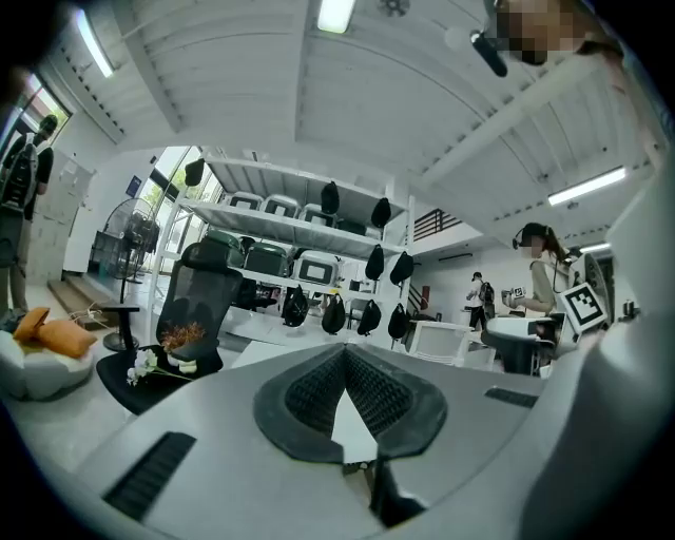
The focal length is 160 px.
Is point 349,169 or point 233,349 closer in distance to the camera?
point 233,349

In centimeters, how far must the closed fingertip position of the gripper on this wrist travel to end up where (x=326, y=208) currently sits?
113.7

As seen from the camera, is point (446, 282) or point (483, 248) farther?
point (446, 282)

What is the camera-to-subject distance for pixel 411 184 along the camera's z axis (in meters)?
2.036

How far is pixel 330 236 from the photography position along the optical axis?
1.247 m

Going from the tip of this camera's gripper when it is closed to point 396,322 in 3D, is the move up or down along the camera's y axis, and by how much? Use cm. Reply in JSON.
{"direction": "down", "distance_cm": 35.1}

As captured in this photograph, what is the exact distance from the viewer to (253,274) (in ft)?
3.154

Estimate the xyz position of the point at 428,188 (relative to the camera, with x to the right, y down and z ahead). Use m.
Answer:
(1.359, -1.233, 2.115)

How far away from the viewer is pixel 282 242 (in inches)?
64.11

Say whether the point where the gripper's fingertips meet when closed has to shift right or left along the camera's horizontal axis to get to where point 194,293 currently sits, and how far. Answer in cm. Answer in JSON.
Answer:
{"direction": "left", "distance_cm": 86.4}

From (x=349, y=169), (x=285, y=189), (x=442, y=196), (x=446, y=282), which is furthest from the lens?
(x=446, y=282)

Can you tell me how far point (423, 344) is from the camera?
113.6cm

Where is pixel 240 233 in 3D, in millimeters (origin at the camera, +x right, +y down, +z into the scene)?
(-1053, -371, 1518)

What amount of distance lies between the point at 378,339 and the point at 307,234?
1.215 metres

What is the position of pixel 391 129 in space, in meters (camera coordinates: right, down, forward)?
(0.608, -1.641, 1.474)

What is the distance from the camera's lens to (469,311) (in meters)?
3.316

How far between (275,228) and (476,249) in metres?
4.974

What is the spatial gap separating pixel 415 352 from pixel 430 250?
3.856 m

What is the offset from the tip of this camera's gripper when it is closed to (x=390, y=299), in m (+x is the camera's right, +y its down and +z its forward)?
(0.379, 0.181, 1.065)

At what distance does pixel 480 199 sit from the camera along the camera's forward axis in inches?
83.21

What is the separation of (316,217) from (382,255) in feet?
1.970

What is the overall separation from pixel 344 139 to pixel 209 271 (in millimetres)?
2130

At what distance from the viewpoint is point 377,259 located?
1118 mm

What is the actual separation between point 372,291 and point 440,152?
1994 millimetres

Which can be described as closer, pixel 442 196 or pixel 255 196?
pixel 255 196

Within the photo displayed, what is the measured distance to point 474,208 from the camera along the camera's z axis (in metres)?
2.370

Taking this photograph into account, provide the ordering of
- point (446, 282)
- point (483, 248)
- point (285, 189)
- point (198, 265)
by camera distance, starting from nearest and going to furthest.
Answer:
1. point (198, 265)
2. point (285, 189)
3. point (483, 248)
4. point (446, 282)
